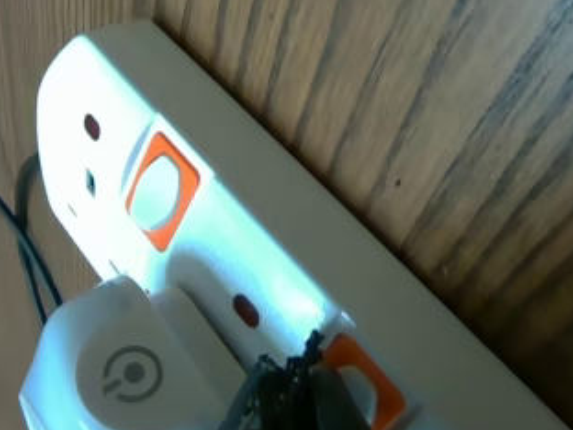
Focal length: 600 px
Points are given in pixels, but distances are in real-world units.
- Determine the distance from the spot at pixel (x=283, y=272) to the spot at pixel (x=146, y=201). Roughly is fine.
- Approx. 4 cm
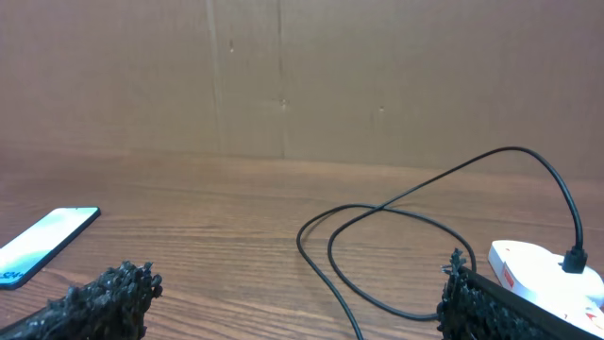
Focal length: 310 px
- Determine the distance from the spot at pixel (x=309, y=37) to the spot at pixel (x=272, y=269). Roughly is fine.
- Approx. 41 cm
